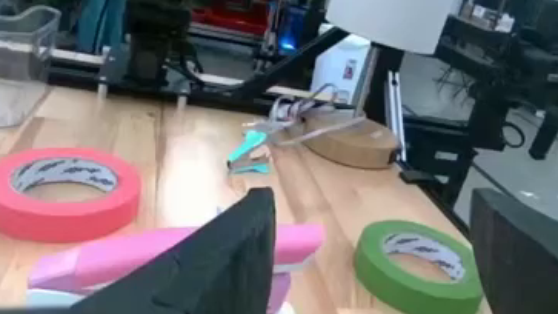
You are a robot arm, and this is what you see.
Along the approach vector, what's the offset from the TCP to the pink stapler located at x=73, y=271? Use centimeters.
14.4 cm
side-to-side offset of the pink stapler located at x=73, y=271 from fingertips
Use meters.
0.160 m to the left
